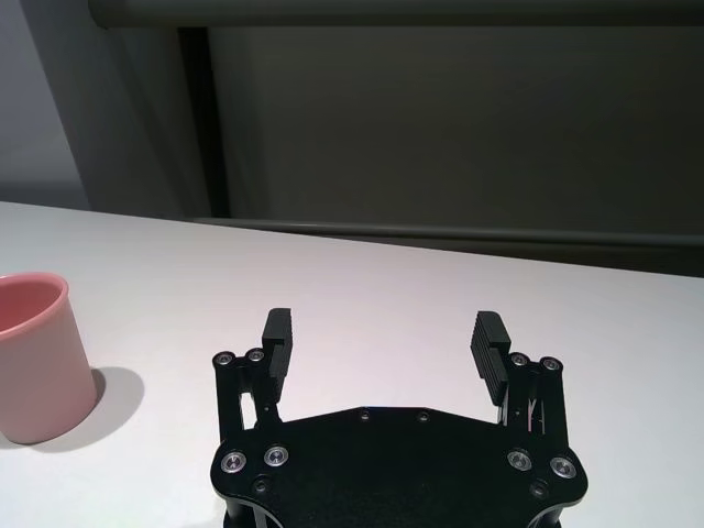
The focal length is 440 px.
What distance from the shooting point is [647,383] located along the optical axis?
0.998ft

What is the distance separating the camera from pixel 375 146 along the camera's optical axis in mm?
891

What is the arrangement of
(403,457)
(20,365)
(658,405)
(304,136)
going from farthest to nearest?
(304,136)
(658,405)
(20,365)
(403,457)

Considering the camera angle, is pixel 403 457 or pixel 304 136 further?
pixel 304 136

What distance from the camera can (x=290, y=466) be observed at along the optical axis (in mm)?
104

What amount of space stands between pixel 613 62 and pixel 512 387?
0.841 meters

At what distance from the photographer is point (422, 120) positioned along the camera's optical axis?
85.0 centimetres

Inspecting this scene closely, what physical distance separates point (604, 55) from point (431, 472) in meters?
0.883

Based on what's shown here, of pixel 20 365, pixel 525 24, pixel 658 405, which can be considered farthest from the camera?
pixel 525 24

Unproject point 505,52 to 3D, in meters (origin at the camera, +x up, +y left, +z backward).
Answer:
(0.388, -0.270, -0.770)

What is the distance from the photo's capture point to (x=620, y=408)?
0.285 metres

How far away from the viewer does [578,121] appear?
0.815 m

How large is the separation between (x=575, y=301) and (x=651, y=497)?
0.606 ft

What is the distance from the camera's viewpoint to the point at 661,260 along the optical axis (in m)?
0.840

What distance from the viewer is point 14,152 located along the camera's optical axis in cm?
60.3

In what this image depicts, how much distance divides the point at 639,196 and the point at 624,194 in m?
0.031

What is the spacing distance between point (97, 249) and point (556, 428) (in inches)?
19.50

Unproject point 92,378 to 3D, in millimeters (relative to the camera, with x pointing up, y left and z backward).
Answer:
(-80, 189, -311)

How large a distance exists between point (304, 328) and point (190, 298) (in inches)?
4.57

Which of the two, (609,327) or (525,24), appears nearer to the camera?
(609,327)

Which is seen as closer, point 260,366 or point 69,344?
point 260,366

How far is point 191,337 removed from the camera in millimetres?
349

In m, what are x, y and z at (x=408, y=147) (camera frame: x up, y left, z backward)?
(0.246, -0.110, -0.883)
